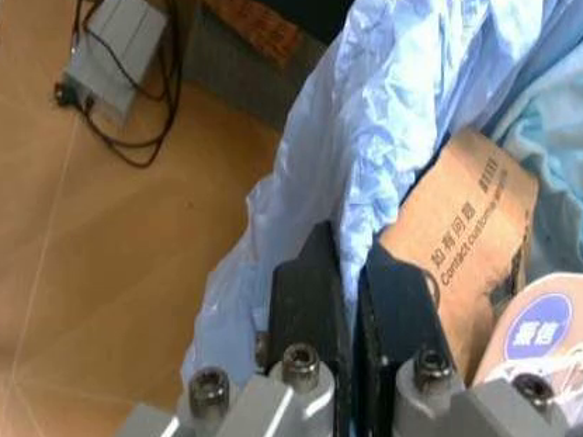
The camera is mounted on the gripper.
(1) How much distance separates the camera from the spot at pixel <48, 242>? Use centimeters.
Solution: 85.2 cm or so.
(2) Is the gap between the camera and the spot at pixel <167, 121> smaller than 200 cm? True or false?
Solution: True.
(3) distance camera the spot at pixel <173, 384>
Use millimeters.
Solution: It's roughly 871 mm from the lens.
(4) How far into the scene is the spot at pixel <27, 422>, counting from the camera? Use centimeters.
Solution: Looks like 73.7 cm.
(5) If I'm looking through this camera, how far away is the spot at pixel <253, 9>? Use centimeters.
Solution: The camera is 107.0 cm from the spot at pixel <253, 9>.
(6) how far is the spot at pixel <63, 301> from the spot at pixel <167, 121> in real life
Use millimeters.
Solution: My estimate is 394 mm.
